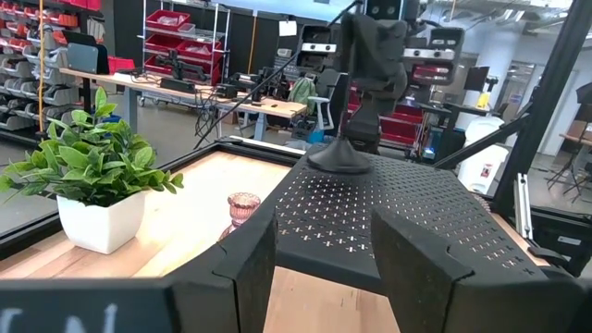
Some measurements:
<question>For alignment with the potted plant, is a left correction of the hand required?</question>
<answer>yes</answer>
<question>Is the potted plant still farther away than 8.5 centimeters along the line the tool tip is pointing?</question>
<answer>yes</answer>
<question>How far does the TCP still need to travel forward to reach the level of the black perforated metal tray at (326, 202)? I need it in centimetres.</question>
<answer>15.2</answer>
